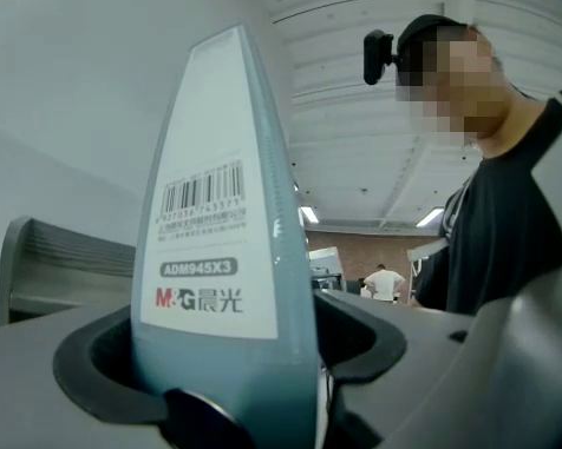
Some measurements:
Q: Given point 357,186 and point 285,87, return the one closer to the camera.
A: point 285,87
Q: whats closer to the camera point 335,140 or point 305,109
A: point 305,109
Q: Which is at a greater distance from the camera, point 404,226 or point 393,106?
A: point 404,226
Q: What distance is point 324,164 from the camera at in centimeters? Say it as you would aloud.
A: two hundred eighty-six centimetres
